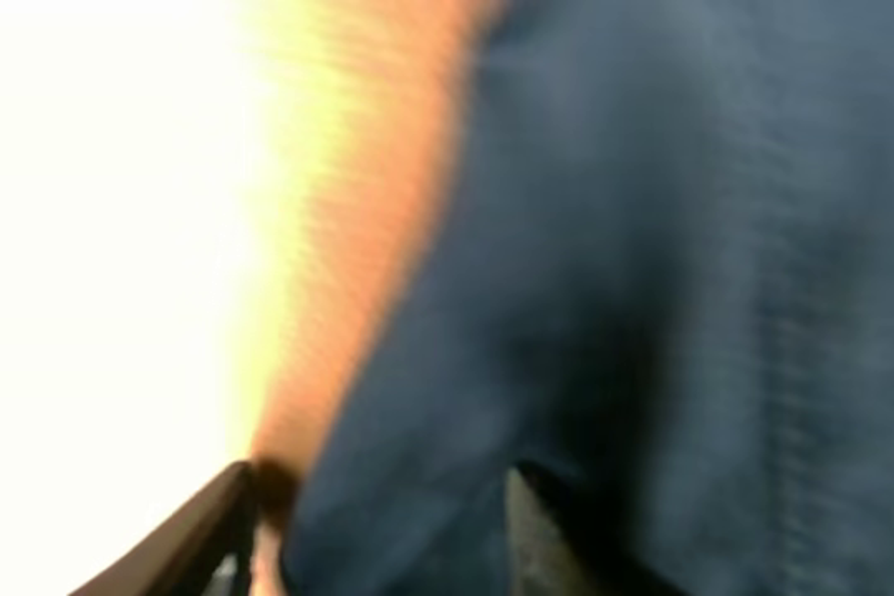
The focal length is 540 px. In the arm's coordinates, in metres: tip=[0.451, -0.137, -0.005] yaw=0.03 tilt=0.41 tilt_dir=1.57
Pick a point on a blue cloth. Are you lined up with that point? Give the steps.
Blue cloth: at (646, 340)
Where the gripper would land: (379, 477)
Gap right in the picture ~ 0.051 m
Gap up in the picture ~ 0.025 m
Picture right, in the arm's axes = (cos(yaw), sin(yaw)) = (cos(0.03), sin(0.03)) = (1.000, 0.030)
Picture up, in the arm's axes = (-sin(yaw), cos(yaw)) = (-0.030, 1.000)
Move = gap right * picture right + gap up * picture up = 0.051 * (1.000, 0.030) + 0.025 * (-0.030, 1.000) = (0.050, 0.027) m
Goal = tip + move = (0.451, -0.137) + (0.050, 0.027) = (0.501, -0.110) m
Distance to move = sqrt(0.050**2 + 0.027**2) = 0.057 m
Lined up (within 0.02 m)? 0.057 >= 0.02, so no
